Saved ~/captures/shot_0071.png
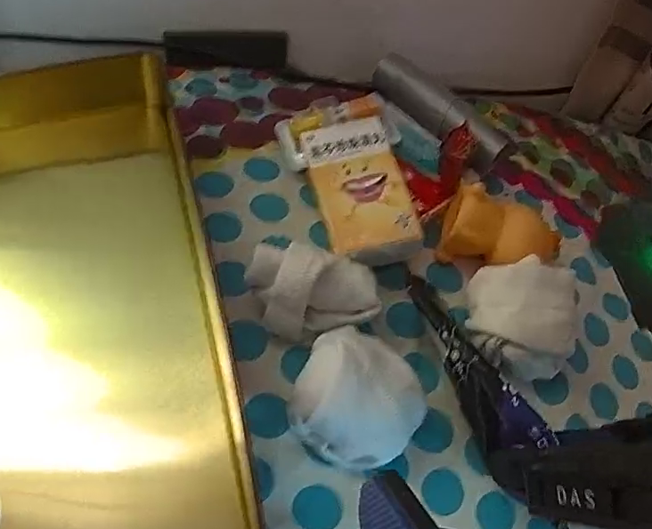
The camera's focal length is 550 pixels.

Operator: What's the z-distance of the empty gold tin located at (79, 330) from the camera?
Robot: about 26.2 cm
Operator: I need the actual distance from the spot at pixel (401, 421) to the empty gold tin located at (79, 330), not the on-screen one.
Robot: about 17.0 cm
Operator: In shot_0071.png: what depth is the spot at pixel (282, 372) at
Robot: about 27.8 cm
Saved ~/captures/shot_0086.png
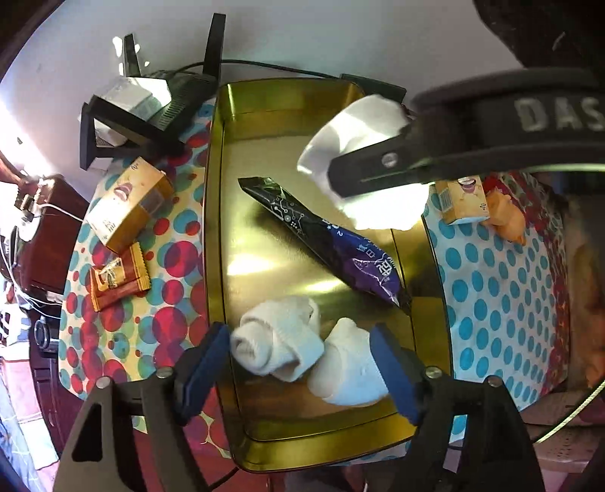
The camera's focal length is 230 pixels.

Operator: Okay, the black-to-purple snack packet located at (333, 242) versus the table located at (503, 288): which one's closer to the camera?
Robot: the black-to-purple snack packet
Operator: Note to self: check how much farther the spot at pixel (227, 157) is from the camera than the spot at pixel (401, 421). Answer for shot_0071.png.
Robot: about 11.0 cm
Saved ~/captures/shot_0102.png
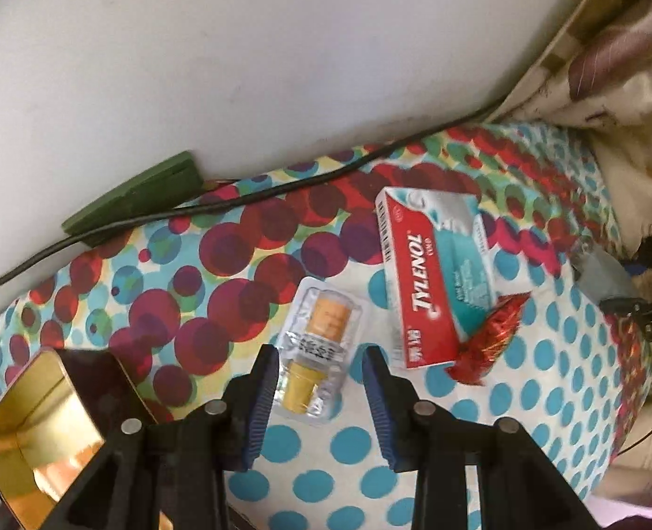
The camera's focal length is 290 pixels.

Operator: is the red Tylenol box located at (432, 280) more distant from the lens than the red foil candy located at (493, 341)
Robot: yep
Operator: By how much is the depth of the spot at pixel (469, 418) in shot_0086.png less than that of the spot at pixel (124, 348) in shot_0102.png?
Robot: 8.6 cm
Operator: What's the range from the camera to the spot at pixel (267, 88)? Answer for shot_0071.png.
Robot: about 41.3 cm
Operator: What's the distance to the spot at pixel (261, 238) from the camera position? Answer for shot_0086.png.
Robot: about 19.4 cm
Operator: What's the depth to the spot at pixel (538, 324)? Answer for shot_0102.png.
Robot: about 17.5 cm
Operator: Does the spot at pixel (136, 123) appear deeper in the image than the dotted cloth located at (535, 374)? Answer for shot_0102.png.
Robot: nope
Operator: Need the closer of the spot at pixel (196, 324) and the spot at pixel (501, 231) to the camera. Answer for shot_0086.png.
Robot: the spot at pixel (196, 324)
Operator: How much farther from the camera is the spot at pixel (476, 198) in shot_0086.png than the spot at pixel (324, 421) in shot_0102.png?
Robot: 5.4 cm
